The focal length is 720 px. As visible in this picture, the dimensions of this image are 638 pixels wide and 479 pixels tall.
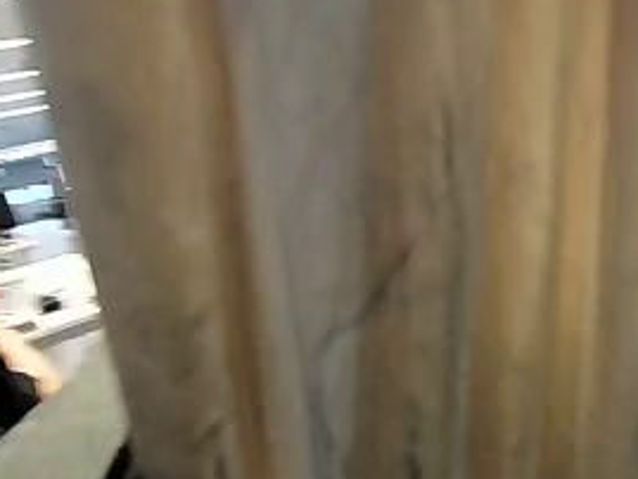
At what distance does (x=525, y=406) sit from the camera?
2.18 inches

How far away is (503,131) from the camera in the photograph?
48 mm

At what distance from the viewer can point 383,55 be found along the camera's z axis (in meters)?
0.048

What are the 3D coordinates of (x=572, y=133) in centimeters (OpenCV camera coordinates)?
(1.8, -0.7, 4.8)

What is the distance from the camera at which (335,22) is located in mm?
48

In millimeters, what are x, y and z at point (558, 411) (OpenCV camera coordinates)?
(19, 14, 55)

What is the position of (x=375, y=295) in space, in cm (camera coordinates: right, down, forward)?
(0.4, 0.4, 5.5)

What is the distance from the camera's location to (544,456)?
0.057 metres

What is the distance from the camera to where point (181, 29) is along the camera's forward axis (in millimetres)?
51

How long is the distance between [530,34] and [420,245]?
0.017 metres

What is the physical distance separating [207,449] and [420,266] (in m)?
0.024

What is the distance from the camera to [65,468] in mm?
66

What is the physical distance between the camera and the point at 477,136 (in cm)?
4.9

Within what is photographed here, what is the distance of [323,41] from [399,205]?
0.013 metres

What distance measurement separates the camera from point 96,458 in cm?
6.5
